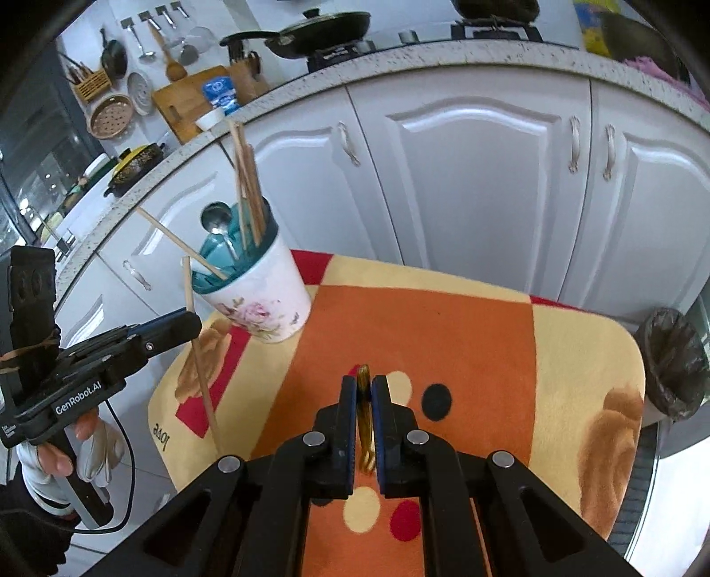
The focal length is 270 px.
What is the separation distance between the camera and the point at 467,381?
0.734ft

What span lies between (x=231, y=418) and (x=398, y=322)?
0.722 ft

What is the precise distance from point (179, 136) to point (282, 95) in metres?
0.55

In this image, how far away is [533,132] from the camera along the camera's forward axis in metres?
0.31

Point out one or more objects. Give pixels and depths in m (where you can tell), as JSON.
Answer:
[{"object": "lined bin", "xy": [674, 359]}, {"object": "cup", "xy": [266, 306], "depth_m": 0.274}, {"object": "gold fork", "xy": [364, 426]}]

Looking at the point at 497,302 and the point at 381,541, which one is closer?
the point at 381,541

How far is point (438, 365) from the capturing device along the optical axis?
0.24 meters

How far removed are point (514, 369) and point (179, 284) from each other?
0.76 metres

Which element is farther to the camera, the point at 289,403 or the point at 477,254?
the point at 477,254

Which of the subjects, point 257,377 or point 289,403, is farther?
point 257,377

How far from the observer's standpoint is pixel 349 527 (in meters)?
0.17

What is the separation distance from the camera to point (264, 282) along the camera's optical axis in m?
0.26

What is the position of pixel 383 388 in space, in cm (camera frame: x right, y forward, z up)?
(1.1, 10.9, -3.0)

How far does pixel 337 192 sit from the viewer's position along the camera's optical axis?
2.087ft

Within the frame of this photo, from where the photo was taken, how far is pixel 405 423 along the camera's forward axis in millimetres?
89

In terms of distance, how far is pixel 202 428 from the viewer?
0.916 feet

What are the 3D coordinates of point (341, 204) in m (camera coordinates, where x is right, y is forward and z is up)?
(-0.042, 0.668, 0.287)

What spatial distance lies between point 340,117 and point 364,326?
1.449ft
